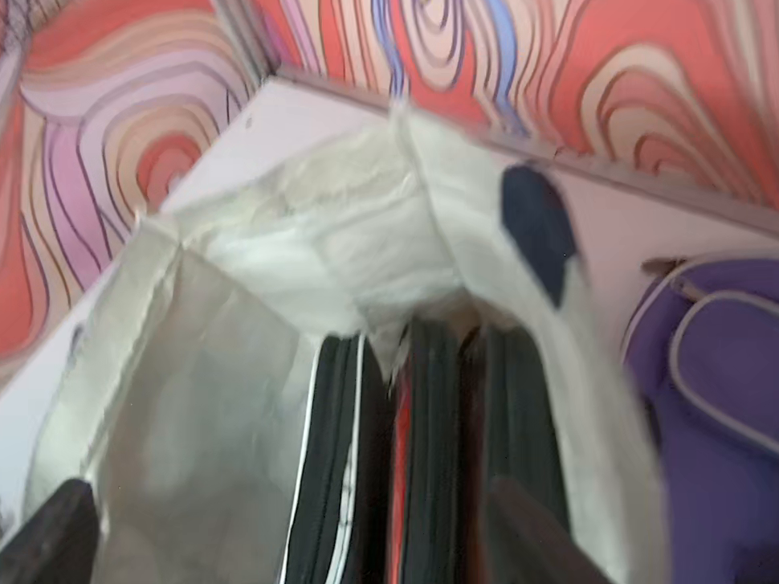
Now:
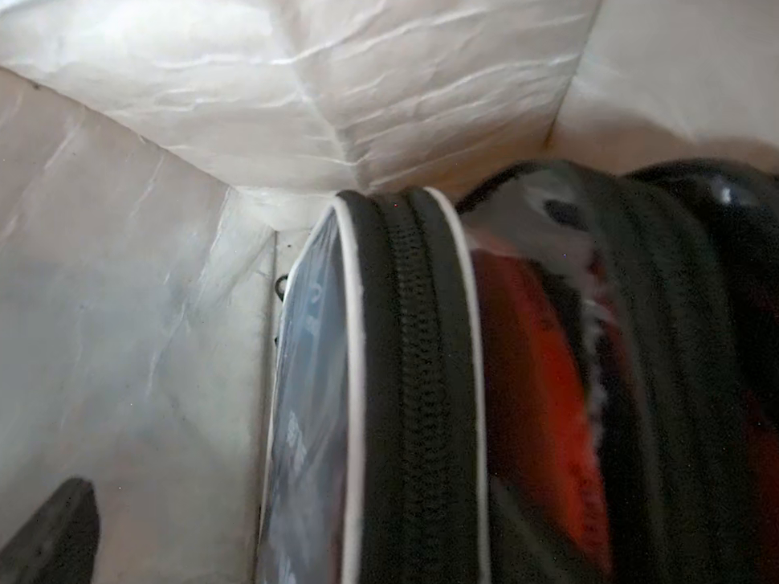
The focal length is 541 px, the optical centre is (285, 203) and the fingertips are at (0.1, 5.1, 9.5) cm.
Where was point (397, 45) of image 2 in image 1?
[368, 264]
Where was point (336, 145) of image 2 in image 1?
[350, 304]
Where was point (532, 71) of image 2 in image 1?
[436, 276]
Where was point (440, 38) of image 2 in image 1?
[386, 261]
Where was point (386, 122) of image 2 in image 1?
[372, 293]
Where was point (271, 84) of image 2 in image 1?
[316, 278]
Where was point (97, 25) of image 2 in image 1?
[254, 256]
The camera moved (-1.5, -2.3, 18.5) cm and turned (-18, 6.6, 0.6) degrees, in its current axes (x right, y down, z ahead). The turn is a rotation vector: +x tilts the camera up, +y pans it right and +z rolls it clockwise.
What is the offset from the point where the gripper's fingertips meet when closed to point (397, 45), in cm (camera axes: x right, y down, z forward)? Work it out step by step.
Match in image 1: (368, 264)
Lens distortion: small
Corrected for the turn = (368, 264) rotated by (18, -6.6, -0.6) degrees = (305, 92)
Parallax in x = 305 - 397 = -92 px
Pixels from centre = 305 - 285 = 20 px
Depth = (focal length * move right - pixels from centre * move ahead) / parallax = (541 * (-1.5) - 20 * 18.5) / (-92) = (-811.5 - 370) / (-92) = -1181.5 / (-92) = 12.8 cm
Right of the camera ~ 2.7 cm
Down from the camera ~ -3.5 cm
From the fingertips = (right, down, depth) - fingertips = (2.7, -3.5, 12.8) - (0.1, 5.1, 9.5) = (2.6, -8.6, 3.3) cm
Between the fingers? no
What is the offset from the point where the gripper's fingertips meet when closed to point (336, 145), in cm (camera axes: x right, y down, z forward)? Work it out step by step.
Match in image 1: (350, 304)
Lens distortion: small
Corrected for the turn = (350, 304) rotated by (18, -6.6, -0.6) degrees = (287, 132)
Parallax in x = 287 - 336 = -49 px
Pixels from centre = 287 - 285 = 2 px
Depth = (focal length * move right - pixels from centre * move ahead) / parallax = (541 * (-1.5) - 2 * 18.5) / (-49) = (-811.5 - 37) / (-49) = -848.5 / (-49) = 17.3 cm
Right of the camera ~ 1.7 cm
Down from the camera ~ -1.7 cm
From the fingertips = (right, down, depth) - fingertips = (1.7, -1.7, 17.3) - (0.1, 5.1, 9.5) = (1.6, -6.8, 7.8) cm
Between the fingers? no
